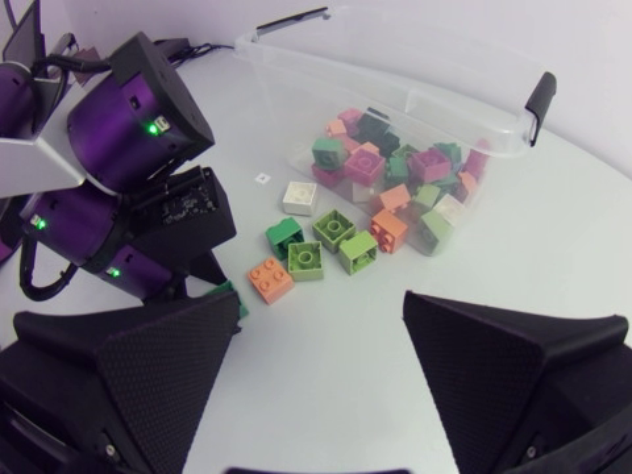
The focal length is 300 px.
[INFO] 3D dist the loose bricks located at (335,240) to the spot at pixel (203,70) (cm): 64.9
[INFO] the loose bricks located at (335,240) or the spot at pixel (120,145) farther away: loose bricks located at (335,240)
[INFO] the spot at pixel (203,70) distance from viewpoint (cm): 65.4
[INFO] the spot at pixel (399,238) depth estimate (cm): 28.2
